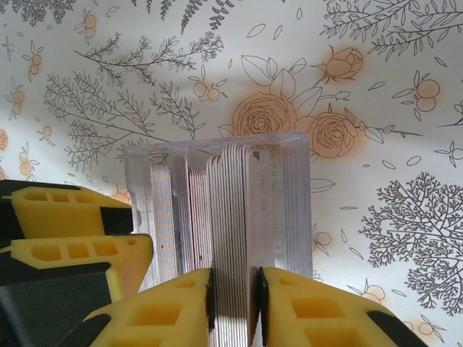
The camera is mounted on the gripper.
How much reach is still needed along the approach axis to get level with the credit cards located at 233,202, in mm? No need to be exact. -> 7
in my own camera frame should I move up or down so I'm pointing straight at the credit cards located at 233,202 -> up
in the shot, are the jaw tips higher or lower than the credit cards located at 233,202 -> lower
